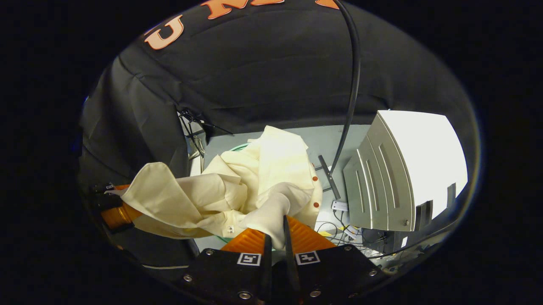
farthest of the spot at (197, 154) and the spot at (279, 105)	the spot at (197, 154)
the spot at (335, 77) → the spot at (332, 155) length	60.5 cm
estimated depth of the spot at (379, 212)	34.5 cm
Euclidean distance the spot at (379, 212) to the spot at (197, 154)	129.0 cm
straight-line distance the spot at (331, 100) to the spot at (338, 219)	89.4 cm
